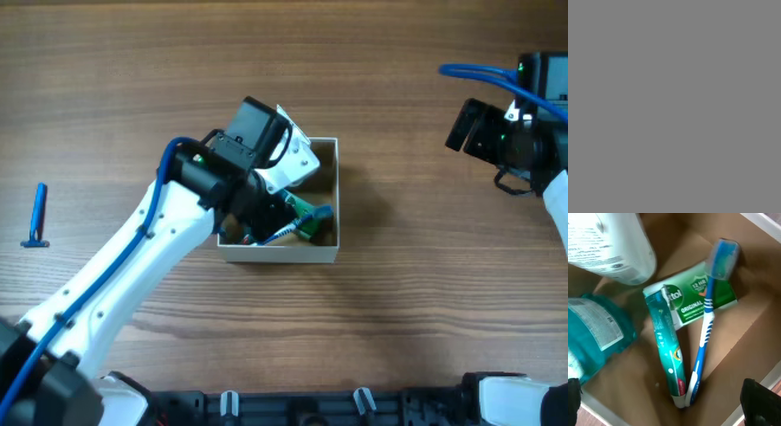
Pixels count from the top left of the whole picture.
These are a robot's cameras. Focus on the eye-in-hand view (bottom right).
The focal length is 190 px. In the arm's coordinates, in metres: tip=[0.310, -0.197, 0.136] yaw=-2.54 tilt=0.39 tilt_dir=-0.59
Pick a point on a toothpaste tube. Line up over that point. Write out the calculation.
Toothpaste tube: at (667, 349)
Going straight down, the gripper lands at: (676, 343)
Error right in the image ≈ -0.009 m
Error up in the image ≈ -0.006 m
Image right, in the arm's axes = (cos(yaw), sin(yaw)) = (cos(-2.54), sin(-2.54)) = (-0.824, -0.566)
Image up, in the arm's axes = (-sin(yaw), cos(yaw)) = (0.566, -0.824)
Move = error right * image right + error up * image up = -0.009 * (-0.824, -0.566) + (-0.006) * (0.566, -0.824) = (0.004, 0.010) m
Target = tip + move = (0.310, -0.197) + (0.004, 0.010) = (0.314, -0.187) m
Length of the move = sqrt(0.004^2 + 0.010^2) = 0.011 m
Lined up before moving (within 0.02 m)? 0.011 < 0.02, so yes
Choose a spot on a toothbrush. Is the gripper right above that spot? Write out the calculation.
Toothbrush: at (706, 325)
Going straight down, the gripper lands at: (676, 343)
Error right in the image ≈ 0.030 m
Error up in the image ≈ 0.019 m
Image right, in the arm's axes = (cos(yaw), sin(yaw)) = (cos(-2.54), sin(-2.54)) = (-0.824, -0.566)
Image up, in the arm's axes = (-sin(yaw), cos(yaw)) = (0.566, -0.824)
Move = error right * image right + error up * image up = 0.030 * (-0.824, -0.566) + 0.019 * (0.566, -0.824) = (-0.014, -0.033) m
Target = tip + move = (0.310, -0.197) + (-0.014, -0.033) = (0.296, -0.230) m
Length of the move = sqrt((-0.014)^2 + (-0.033)^2) = 0.036 m
Lined up (within 0.02 m)? 0.036 >= 0.02, so no
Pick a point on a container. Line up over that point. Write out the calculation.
Container: at (768, 325)
Going straight down, the gripper lands at: (676, 343)
Error right in the image ≈ 0.090 m
Error up in the image ≈ 0.021 m
Image right, in the arm's axes = (cos(yaw), sin(yaw)) = (cos(-2.54), sin(-2.54)) = (-0.824, -0.566)
Image up, in the arm's axes = (-sin(yaw), cos(yaw)) = (0.566, -0.824)
Move = error right * image right + error up * image up = 0.090 * (-0.824, -0.566) + 0.021 * (0.566, -0.824) = (-0.062, -0.068) m
Target = tip + move = (0.310, -0.197) + (-0.062, -0.068) = (0.248, -0.265) m
Length of the move = sqrt((-0.062)^2 + (-0.068)^2) = 0.092 m
Lined up before moving (within 0.02 m)? 0.092 >= 0.02, so no
